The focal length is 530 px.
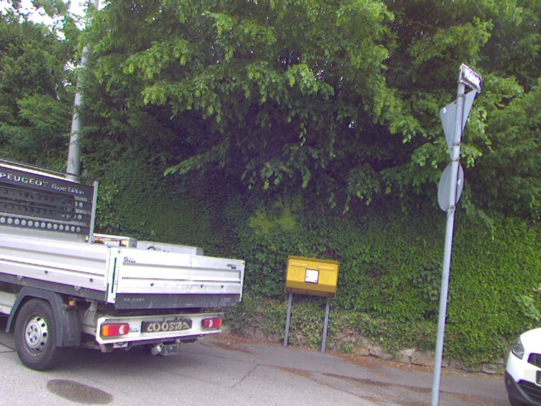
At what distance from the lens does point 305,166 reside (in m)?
8.58

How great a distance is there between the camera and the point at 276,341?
901 cm

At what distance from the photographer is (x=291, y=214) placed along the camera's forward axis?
9.02 m

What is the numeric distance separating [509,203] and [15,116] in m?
9.66

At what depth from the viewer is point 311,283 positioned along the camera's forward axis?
856cm

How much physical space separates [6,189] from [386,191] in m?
5.77

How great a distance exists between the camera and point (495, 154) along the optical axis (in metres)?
7.55

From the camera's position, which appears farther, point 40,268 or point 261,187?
point 261,187

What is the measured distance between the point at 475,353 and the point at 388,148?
369 centimetres

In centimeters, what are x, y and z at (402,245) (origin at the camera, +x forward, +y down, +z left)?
(889, 70, -222)

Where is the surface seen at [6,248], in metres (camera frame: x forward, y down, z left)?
(5.67, 0.48, 2.88)

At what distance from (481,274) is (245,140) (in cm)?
449

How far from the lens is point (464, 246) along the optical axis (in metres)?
8.86

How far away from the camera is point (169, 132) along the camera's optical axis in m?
8.60

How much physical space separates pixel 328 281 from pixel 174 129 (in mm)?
3581

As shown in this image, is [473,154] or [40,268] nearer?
[40,268]

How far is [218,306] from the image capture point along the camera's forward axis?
6065 millimetres

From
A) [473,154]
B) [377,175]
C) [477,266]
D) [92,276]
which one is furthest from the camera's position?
[477,266]

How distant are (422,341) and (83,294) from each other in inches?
238

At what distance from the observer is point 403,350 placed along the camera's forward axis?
8887 millimetres

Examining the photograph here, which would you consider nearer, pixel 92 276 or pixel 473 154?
pixel 92 276

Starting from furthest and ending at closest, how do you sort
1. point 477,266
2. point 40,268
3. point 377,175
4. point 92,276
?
point 477,266 > point 377,175 > point 40,268 > point 92,276

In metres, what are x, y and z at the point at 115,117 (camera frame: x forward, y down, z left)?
(9.55, -1.46, 2.78)
